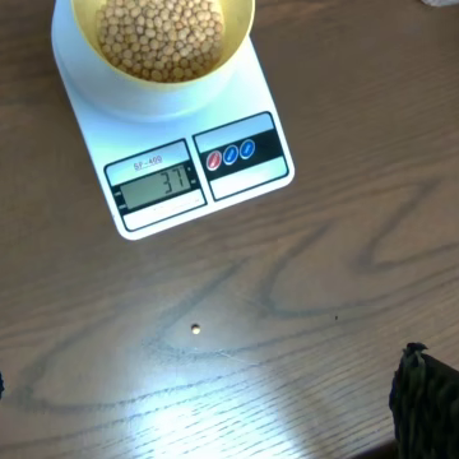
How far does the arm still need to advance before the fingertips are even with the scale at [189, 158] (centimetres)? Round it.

25 cm

